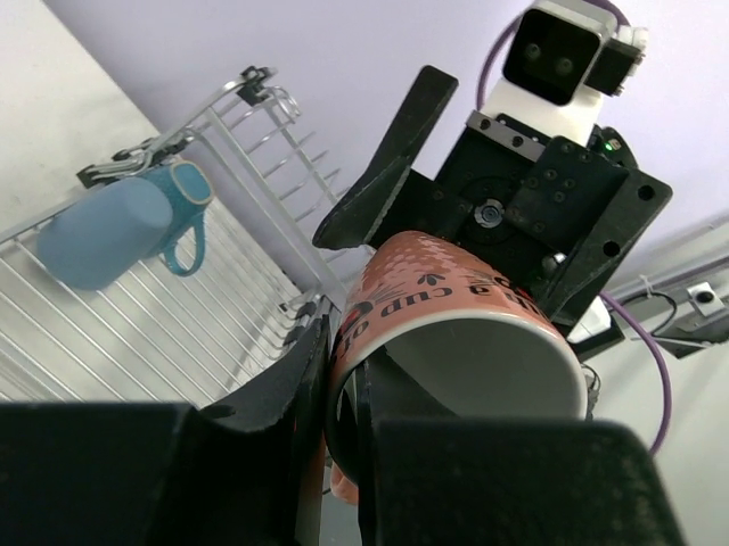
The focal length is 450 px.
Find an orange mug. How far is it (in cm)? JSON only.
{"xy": [464, 332], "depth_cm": 15.7}
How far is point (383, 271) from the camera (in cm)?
14.1
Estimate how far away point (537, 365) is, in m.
0.132
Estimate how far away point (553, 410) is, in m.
0.131
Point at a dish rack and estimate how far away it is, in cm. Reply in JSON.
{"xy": [157, 336], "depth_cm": 52.5}
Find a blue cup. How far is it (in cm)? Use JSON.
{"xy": [112, 228], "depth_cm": 37.6}
